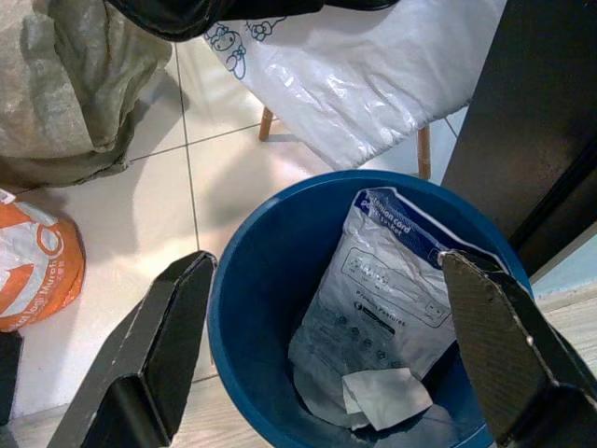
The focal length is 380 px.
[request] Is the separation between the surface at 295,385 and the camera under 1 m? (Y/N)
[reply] Y
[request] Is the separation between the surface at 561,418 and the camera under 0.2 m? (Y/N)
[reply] Y
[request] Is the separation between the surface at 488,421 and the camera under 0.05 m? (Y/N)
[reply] N
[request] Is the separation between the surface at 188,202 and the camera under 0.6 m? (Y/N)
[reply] N
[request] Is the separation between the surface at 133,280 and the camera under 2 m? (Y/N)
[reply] Y
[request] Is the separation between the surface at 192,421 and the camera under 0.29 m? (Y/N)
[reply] N
